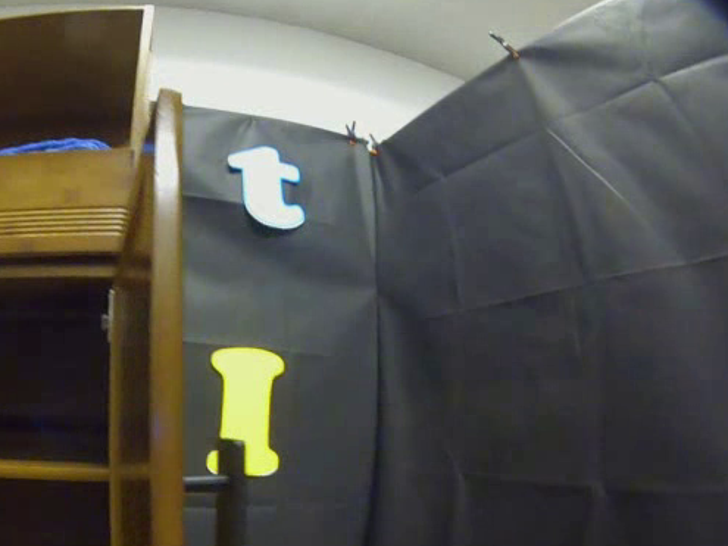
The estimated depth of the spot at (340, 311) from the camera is 119 cm.
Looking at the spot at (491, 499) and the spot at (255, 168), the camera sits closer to the spot at (491, 499).
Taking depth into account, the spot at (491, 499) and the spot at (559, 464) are 18 cm apart.
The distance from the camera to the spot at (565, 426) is 74 cm.
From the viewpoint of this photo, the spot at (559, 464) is 73 cm away.
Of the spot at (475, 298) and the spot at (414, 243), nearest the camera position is the spot at (475, 298).
